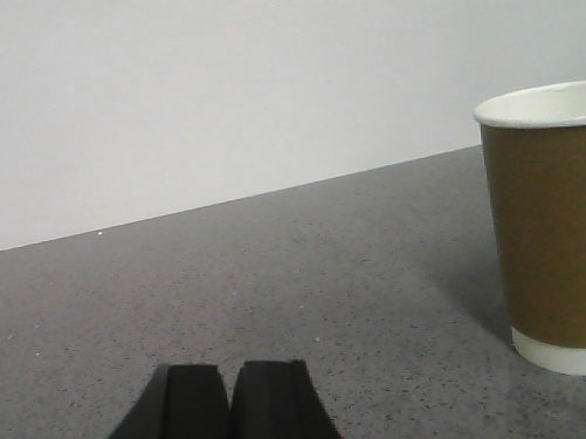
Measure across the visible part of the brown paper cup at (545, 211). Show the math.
Actual size ≈ 14.6 cm
Opposite edges: (545, 86), (545, 369)
Apparent size = 369 - 86 = 283 px
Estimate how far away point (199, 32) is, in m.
0.653
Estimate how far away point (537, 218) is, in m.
0.267
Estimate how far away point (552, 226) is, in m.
0.263
